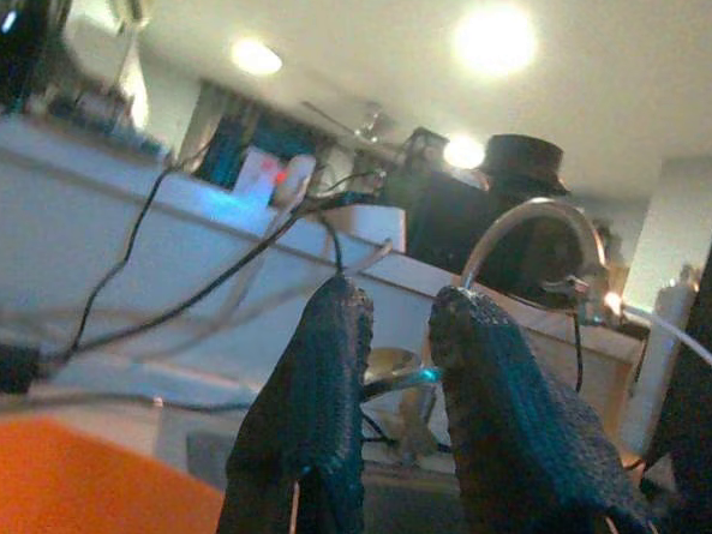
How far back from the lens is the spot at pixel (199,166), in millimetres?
The depth is 578 millimetres.

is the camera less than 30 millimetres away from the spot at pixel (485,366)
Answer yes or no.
no

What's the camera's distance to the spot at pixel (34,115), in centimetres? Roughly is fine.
Roughly 45 centimetres.

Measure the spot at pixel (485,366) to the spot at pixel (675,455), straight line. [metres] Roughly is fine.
Just about 0.69 metres.

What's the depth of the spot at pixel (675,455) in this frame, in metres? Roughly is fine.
I'd say 0.60 metres.

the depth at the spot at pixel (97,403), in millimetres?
I'd say 472 millimetres.

